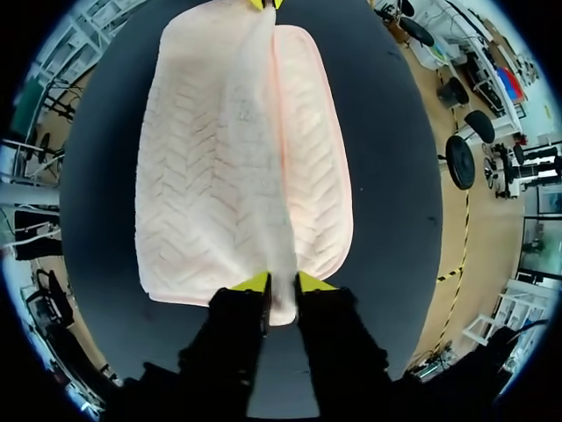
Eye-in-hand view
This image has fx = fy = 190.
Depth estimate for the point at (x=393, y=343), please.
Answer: About 187 millimetres from the camera.
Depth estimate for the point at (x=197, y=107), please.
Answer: About 153 millimetres from the camera.
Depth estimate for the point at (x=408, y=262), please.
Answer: About 188 millimetres from the camera.
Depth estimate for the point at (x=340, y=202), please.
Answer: About 178 millimetres from the camera.
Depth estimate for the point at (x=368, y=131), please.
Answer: About 186 millimetres from the camera.
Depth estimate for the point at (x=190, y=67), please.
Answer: About 150 millimetres from the camera.
